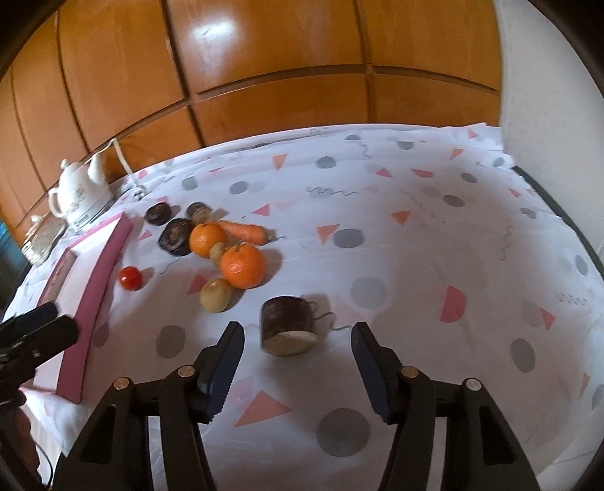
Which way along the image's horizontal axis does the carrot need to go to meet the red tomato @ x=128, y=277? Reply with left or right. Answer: Left
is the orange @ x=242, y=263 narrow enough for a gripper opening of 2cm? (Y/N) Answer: N
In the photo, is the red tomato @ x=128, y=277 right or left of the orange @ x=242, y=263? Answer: Left
